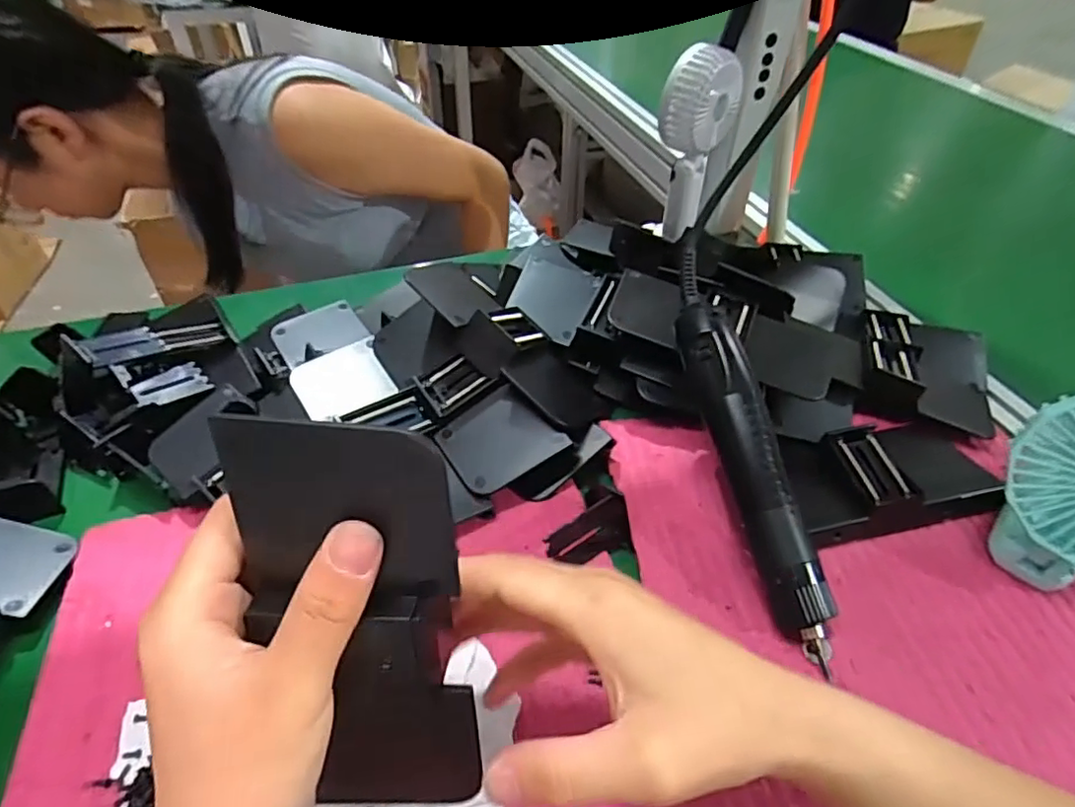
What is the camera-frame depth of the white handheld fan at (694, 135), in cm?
57.6
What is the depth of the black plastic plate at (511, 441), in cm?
39.8
